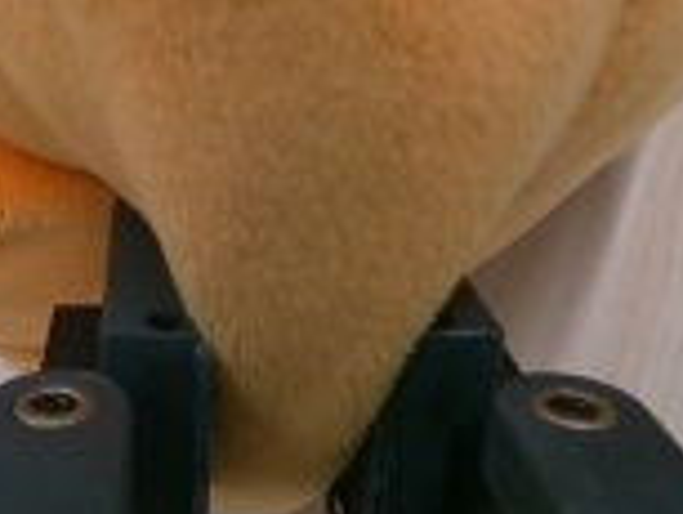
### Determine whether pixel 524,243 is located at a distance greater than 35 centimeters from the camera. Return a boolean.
False

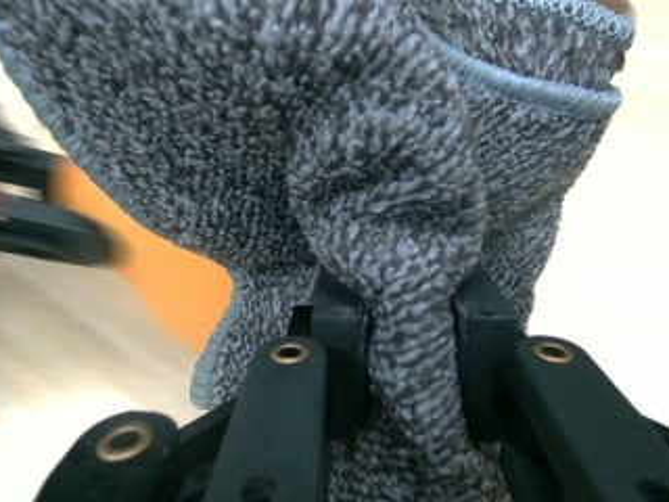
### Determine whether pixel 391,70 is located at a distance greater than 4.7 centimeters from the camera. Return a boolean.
True

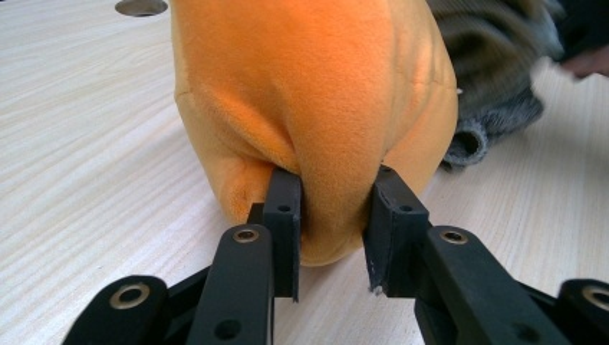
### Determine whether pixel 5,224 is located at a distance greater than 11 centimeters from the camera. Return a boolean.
True

